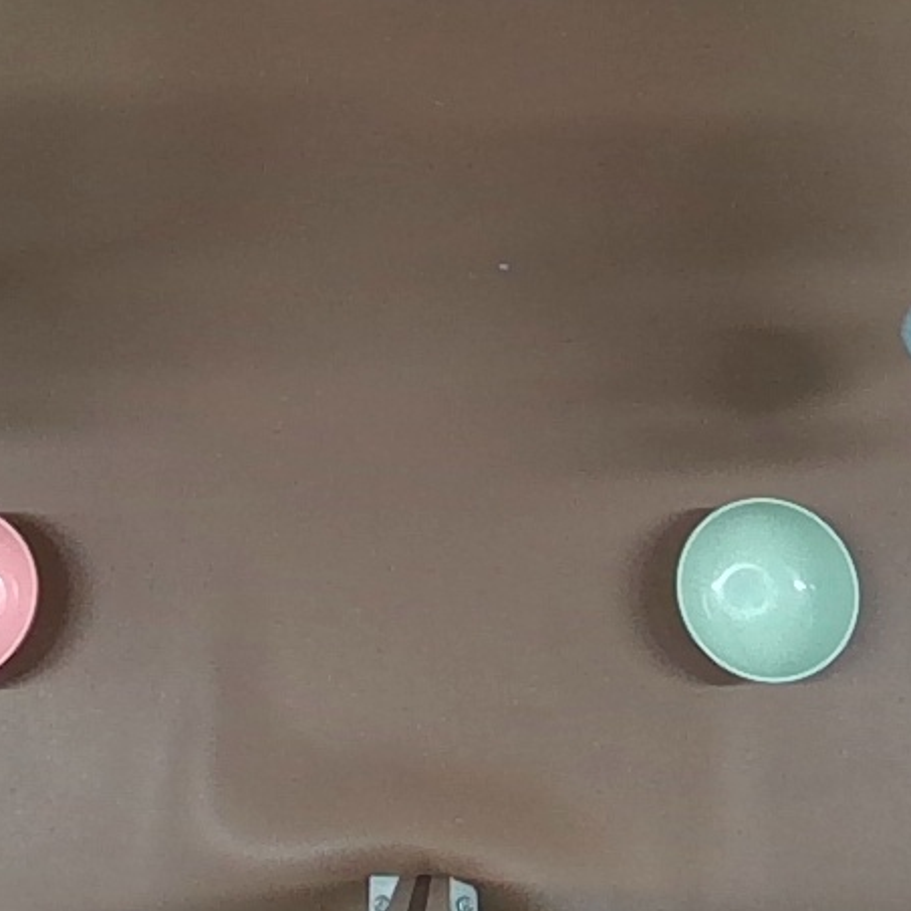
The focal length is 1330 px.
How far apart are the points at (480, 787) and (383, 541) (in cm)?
19.5
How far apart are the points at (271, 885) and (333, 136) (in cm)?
60.2
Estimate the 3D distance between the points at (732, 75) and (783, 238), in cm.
15.9
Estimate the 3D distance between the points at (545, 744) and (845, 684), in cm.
23.2
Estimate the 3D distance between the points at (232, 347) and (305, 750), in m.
0.323
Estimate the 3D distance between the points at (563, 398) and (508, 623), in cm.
18.6
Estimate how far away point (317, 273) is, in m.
1.125
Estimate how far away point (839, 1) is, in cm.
120.5
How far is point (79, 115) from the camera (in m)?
1.184
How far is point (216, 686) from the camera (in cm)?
101.1
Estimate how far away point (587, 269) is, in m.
1.119
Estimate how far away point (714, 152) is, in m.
1.157
